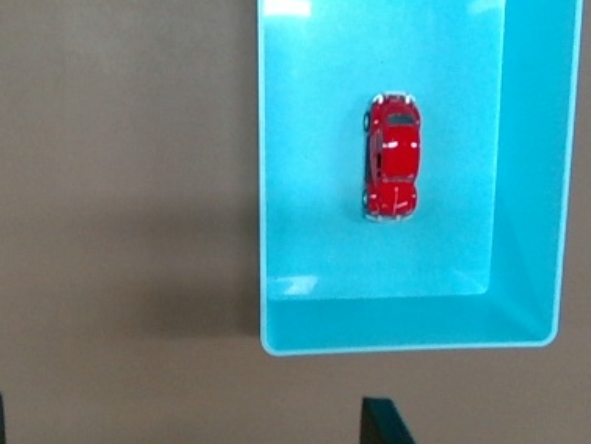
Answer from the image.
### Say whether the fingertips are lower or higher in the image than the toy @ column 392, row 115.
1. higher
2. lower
2

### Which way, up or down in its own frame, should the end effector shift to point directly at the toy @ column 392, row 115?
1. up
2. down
1

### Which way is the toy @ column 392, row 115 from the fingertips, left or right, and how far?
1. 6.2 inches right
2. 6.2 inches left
1

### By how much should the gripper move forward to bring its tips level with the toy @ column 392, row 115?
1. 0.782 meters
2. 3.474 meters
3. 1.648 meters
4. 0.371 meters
4

